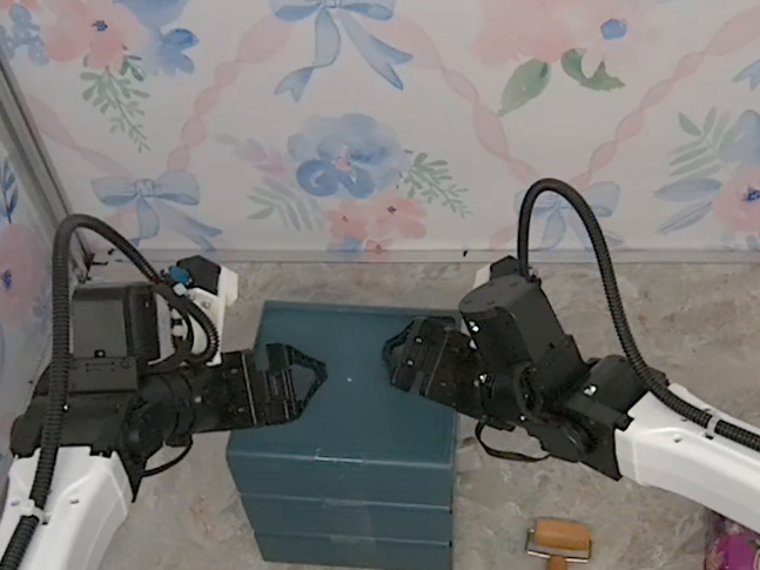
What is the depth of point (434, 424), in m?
0.758
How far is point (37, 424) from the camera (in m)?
0.566
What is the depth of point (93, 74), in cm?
104.8
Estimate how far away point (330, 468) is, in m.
0.777
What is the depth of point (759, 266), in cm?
124.4
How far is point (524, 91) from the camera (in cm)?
107.9
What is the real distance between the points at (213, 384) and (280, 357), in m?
0.058
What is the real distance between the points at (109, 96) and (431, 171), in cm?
41.2
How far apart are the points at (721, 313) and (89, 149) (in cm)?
85.9
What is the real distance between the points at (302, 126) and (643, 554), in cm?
66.4
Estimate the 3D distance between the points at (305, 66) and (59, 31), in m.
0.280
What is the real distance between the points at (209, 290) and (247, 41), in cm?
42.3
